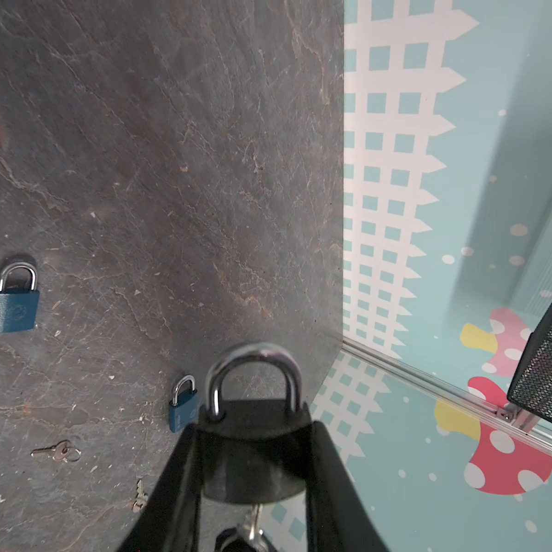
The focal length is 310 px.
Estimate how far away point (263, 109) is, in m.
0.345
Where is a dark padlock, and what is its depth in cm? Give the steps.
Position in the image: (254, 434)
Endpoints: (198, 428), (310, 418)
Apparent size = √((310 - 198)² + (428 - 418)²) = 112 px
Physical size ≈ 3.1 cm
Distance = focal length × physical size / apparent size = 310 × 3.1 / 112 = 8.6 cm
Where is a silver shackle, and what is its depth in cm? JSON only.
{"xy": [11, 267], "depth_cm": 19.0}
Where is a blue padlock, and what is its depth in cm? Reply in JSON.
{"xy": [14, 303], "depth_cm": 19.3}
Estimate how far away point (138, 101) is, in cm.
23.0
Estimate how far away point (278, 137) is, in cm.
38.1
